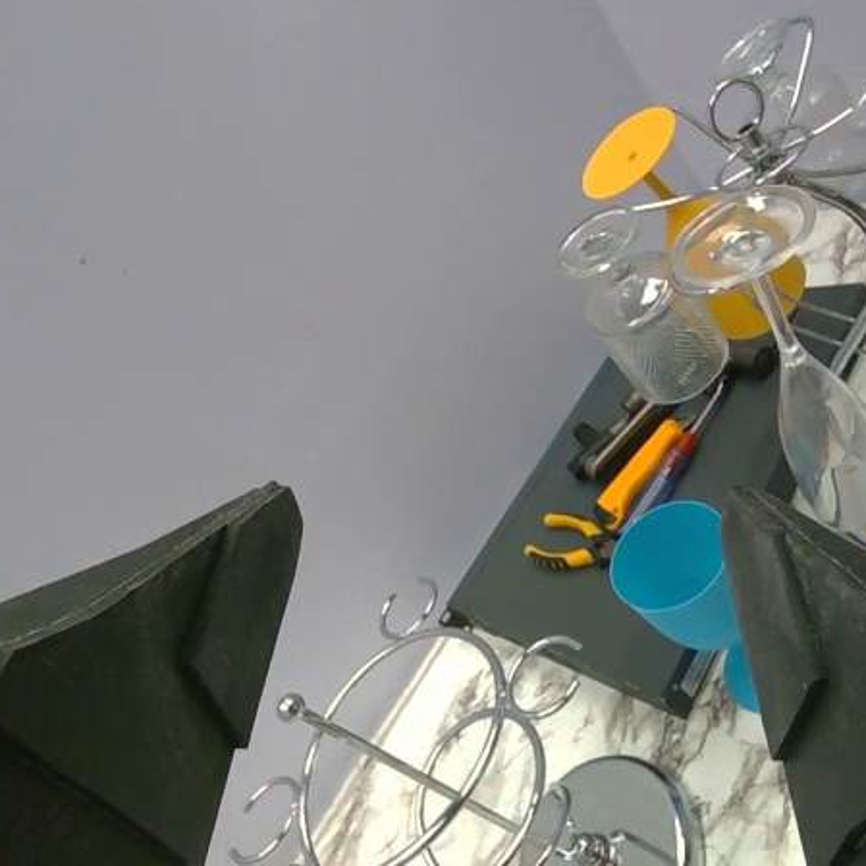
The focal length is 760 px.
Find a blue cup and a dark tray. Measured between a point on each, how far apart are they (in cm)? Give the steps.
Blue cup: pixel (666, 571), depth ≈ 53.0 cm
Dark tray: pixel (508, 596), depth ≈ 73.3 cm
Offset in the image plane ≈ 13.7 cm
Depth offset = 73.3 - 53.0 = 20.3 cm
Distance = sqrt(offset in the image plane^2 + depth offset^2) = sqrt(13.7^2 + 20.3^2) = 24.5 cm
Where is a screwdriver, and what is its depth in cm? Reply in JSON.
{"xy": [679, 456], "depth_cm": 70.1}
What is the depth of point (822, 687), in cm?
10.3
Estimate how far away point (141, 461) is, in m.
0.62
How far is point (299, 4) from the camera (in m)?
0.69
